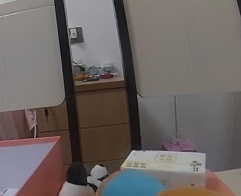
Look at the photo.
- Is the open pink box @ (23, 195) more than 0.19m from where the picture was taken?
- yes
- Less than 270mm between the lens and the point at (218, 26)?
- no
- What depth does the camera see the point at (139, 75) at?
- roughly 60.0cm
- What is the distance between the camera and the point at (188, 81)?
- roughly 61.0cm
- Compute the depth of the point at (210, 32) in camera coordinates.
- roughly 61.7cm
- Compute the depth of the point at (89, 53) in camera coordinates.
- roughly 148.5cm
